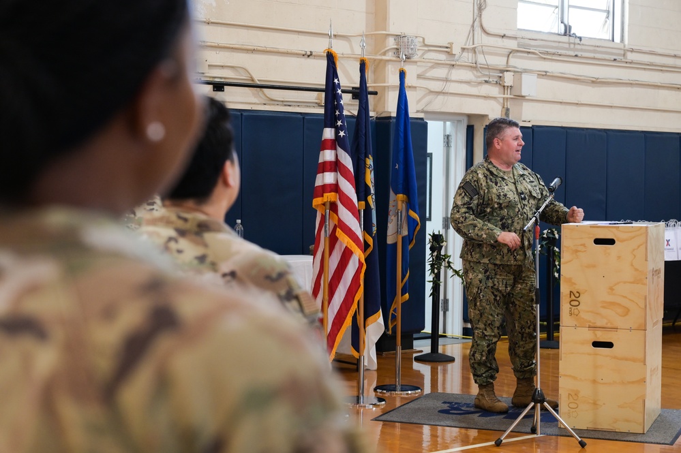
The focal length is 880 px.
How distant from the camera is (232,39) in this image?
7.42 m

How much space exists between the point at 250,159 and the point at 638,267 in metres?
3.57

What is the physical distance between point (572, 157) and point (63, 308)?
30.8 feet

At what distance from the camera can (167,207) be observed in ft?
5.49

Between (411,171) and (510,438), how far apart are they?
2369mm

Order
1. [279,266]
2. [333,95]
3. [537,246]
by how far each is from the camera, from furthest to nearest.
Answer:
[333,95] → [537,246] → [279,266]

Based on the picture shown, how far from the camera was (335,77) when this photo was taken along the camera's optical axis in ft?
20.6

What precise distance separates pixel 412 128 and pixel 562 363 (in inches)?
138

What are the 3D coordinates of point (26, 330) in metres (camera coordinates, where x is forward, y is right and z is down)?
(0.52, -0.18, 0.06)

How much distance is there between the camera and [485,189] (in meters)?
5.62

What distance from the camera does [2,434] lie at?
1.70 feet

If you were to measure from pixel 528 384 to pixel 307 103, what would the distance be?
3.36m

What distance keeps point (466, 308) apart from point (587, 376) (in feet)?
12.5

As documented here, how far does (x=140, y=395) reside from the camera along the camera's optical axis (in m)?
0.50

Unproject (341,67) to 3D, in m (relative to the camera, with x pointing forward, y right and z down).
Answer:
(7.99, 0.01, -1.44)

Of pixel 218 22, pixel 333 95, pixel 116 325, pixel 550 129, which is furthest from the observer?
pixel 550 129

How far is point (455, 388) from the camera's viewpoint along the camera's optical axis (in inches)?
259

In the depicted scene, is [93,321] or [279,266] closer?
[93,321]

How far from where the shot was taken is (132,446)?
50cm

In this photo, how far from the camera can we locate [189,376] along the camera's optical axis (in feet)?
1.62

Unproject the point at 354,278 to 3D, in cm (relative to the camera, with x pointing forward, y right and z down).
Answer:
(619, 10, 36)

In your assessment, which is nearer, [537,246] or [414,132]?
[537,246]

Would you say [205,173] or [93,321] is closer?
[93,321]
